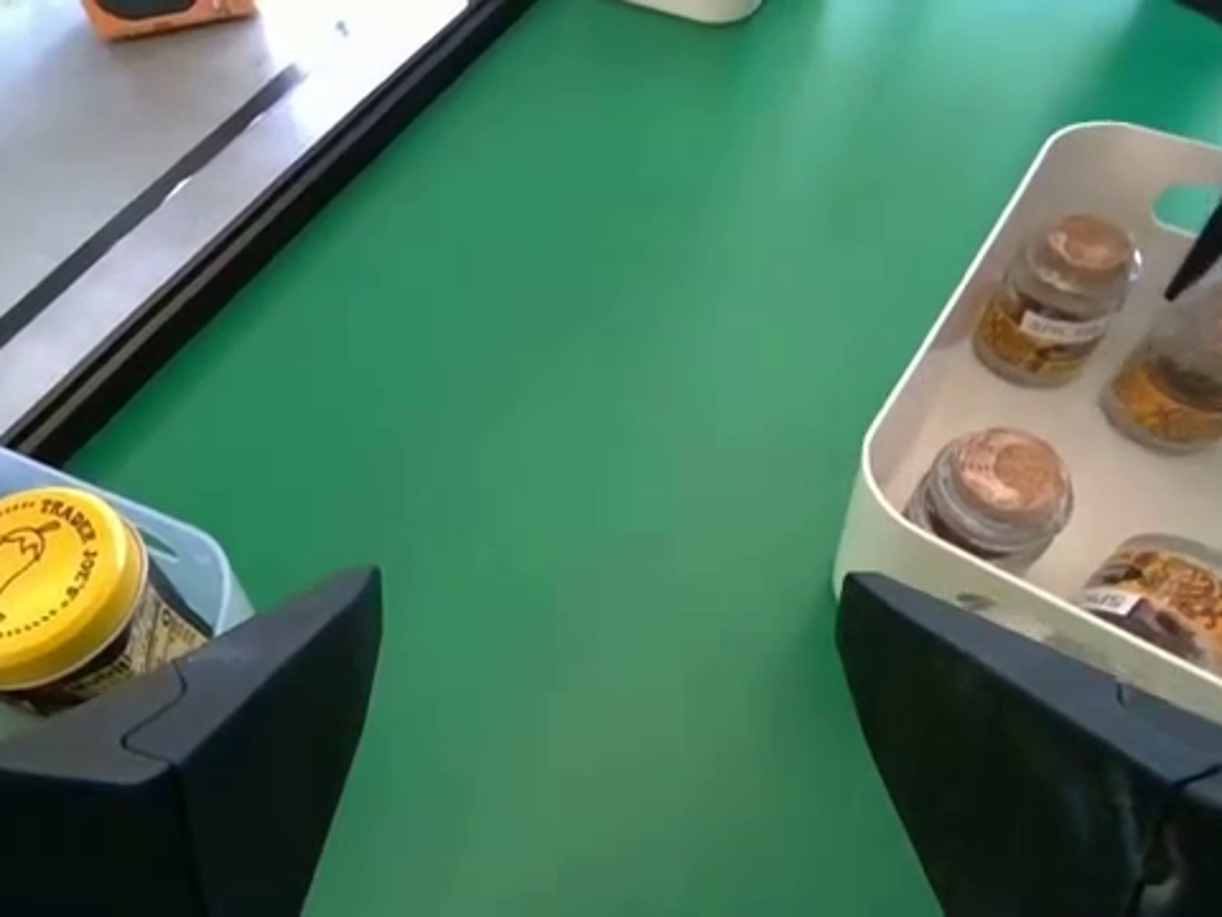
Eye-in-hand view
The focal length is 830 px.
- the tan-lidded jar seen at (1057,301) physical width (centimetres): 4.0
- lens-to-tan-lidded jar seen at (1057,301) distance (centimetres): 29.3
